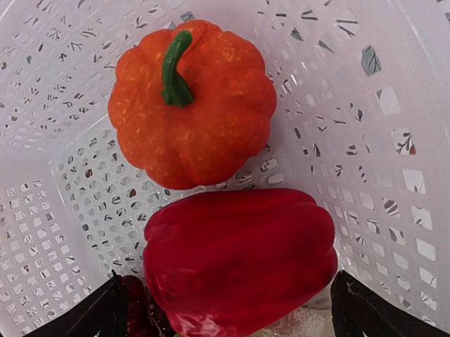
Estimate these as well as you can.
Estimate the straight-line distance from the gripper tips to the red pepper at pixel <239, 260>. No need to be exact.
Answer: ~2 centimetres.
